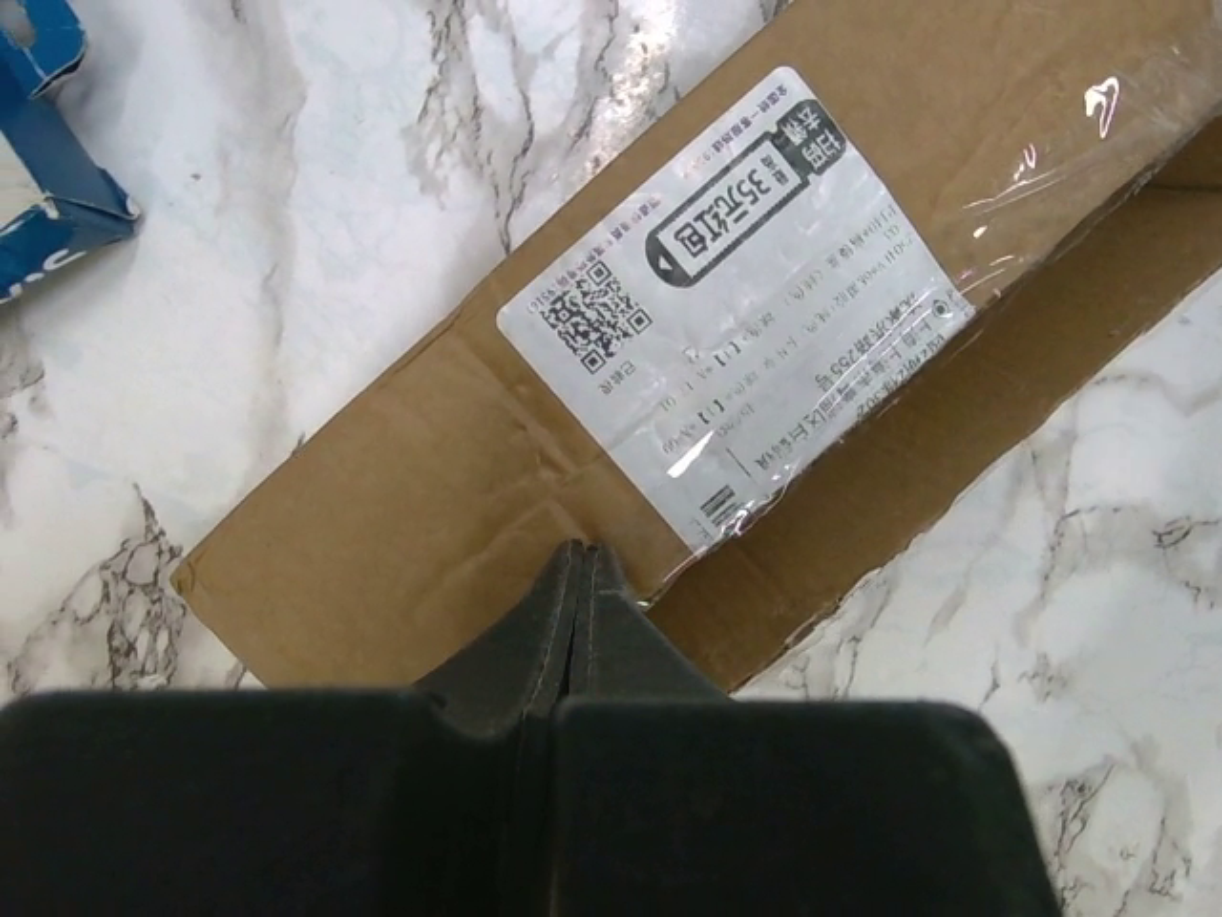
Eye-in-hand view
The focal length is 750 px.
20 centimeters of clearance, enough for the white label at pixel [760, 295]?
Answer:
yes
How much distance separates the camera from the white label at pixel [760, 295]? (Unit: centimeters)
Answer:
14.4 centimeters
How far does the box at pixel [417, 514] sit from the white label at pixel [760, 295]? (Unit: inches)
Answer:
3.1 inches
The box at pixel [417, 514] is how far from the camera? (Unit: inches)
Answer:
5.8 inches
